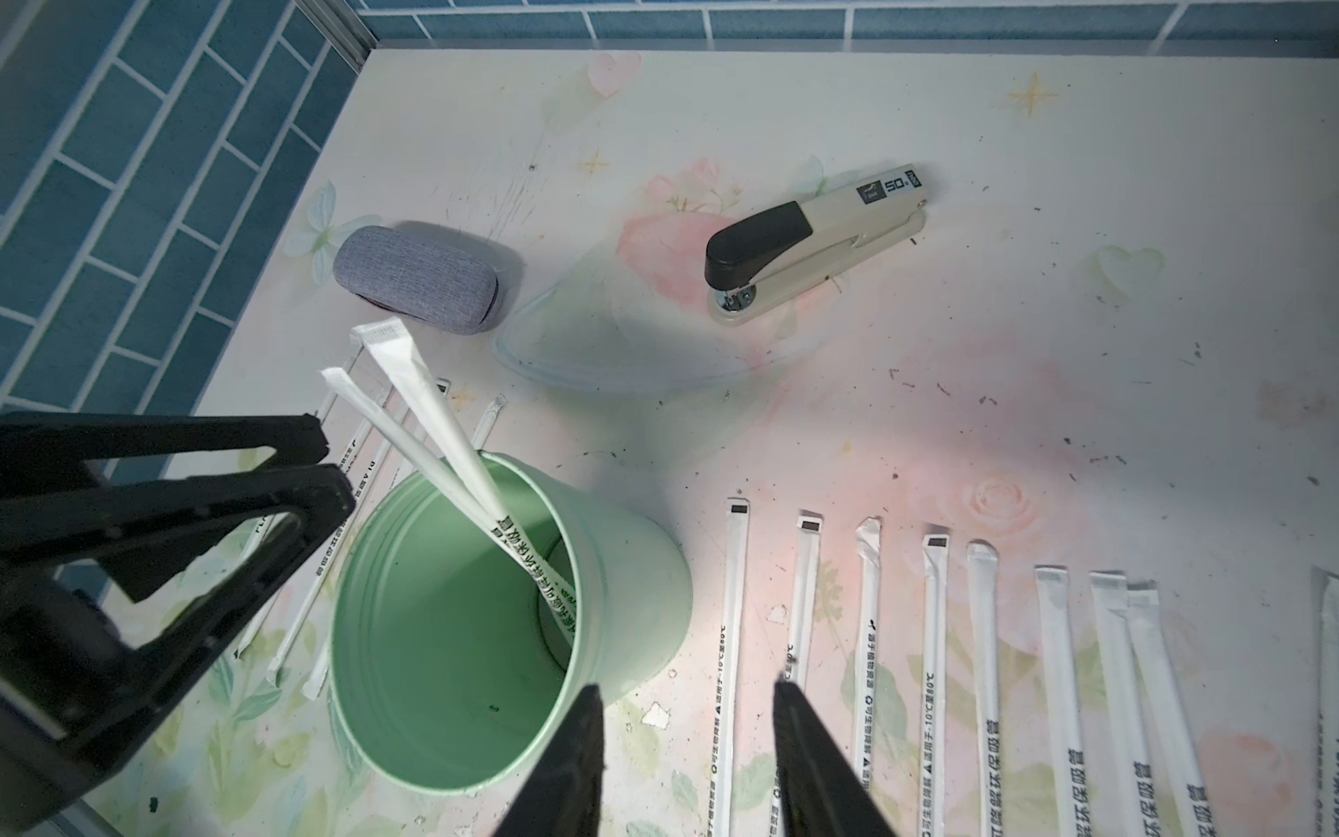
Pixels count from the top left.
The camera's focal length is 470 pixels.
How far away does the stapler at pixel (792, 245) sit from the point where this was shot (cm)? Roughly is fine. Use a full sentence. From the lens, the stapler at pixel (792, 245) is about 29 cm away.
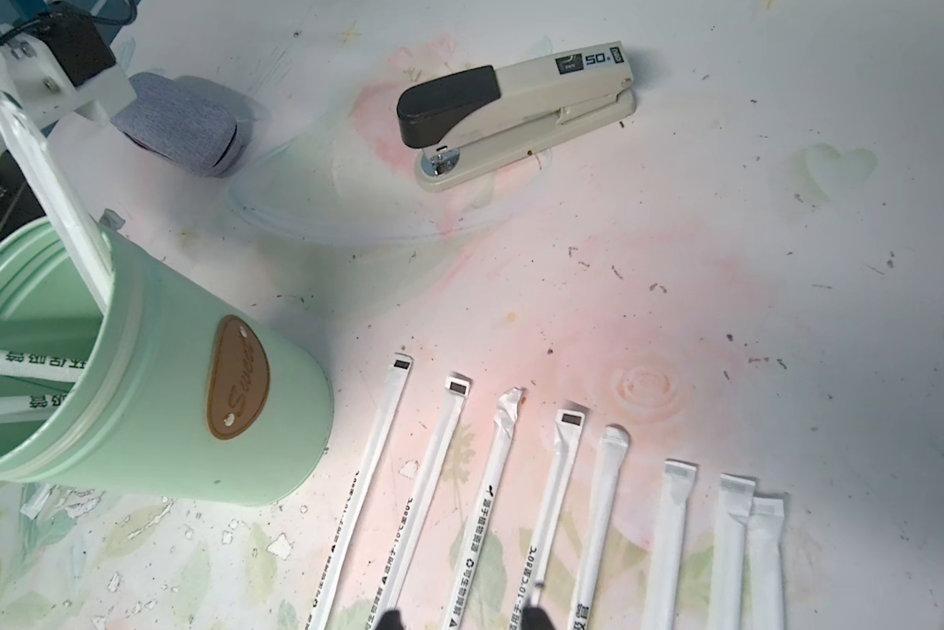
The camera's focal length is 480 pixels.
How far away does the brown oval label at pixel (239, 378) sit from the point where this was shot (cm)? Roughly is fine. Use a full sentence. From the lens, the brown oval label at pixel (239, 378) is about 24 cm away.
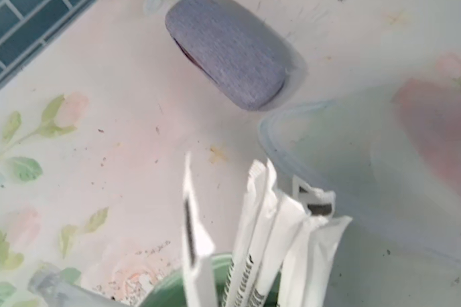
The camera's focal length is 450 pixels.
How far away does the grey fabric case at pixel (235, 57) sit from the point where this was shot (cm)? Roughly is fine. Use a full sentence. From the lens, the grey fabric case at pixel (235, 57) is about 44 cm away.
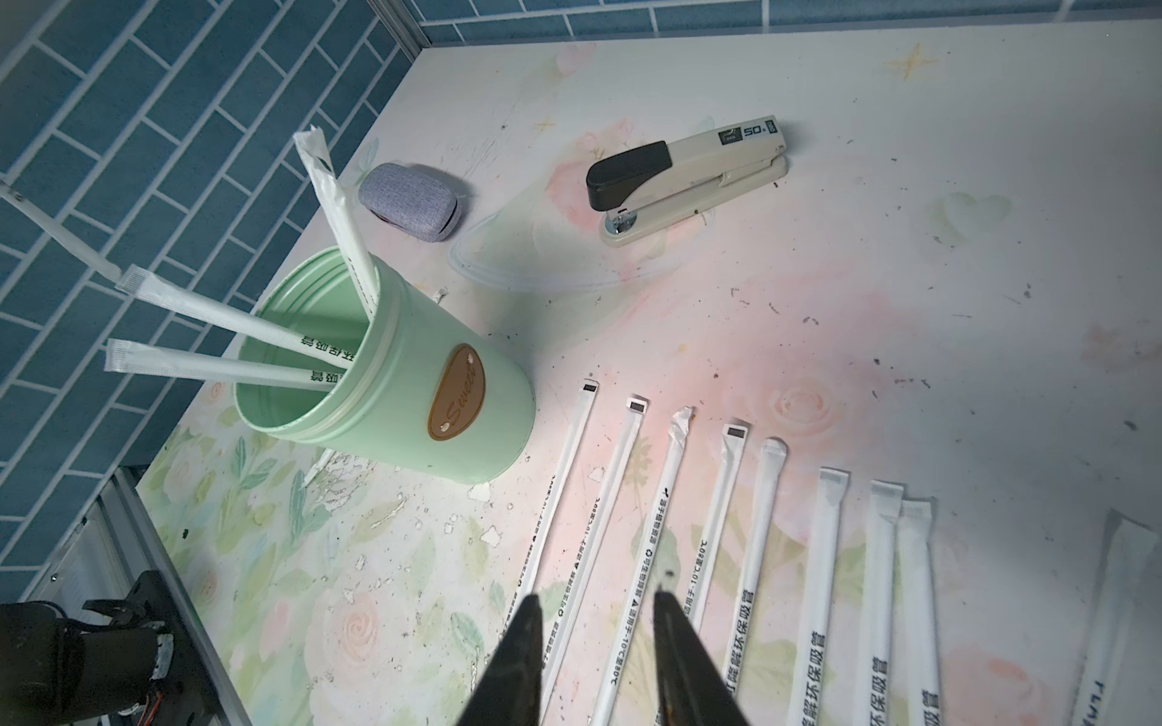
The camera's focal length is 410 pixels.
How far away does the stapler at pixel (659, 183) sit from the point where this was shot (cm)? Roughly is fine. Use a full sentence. From the lens, the stapler at pixel (659, 183) is about 31 cm away.
